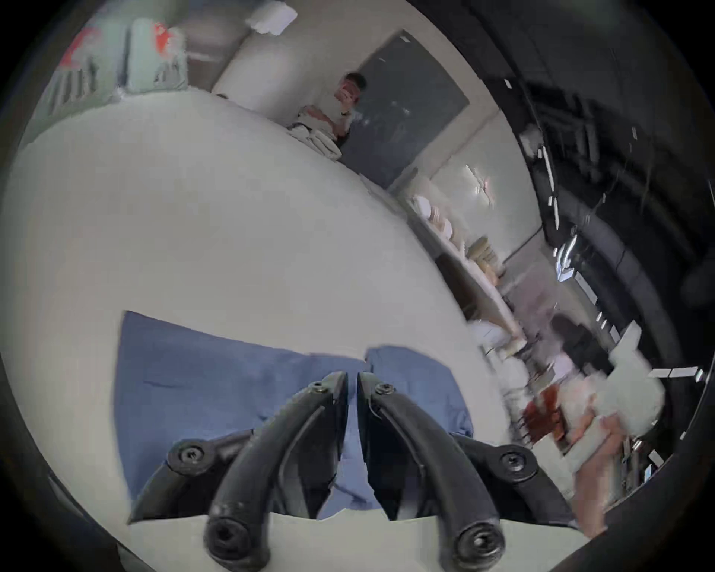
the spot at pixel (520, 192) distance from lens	3.30 m
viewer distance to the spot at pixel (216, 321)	0.17 m
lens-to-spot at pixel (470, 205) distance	3.41 m
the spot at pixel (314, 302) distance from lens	0.27 m
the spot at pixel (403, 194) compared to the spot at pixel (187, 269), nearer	the spot at pixel (187, 269)
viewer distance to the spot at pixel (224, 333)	0.17 m
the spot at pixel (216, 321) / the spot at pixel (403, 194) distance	3.11 m
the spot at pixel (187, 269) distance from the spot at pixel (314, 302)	0.16 m
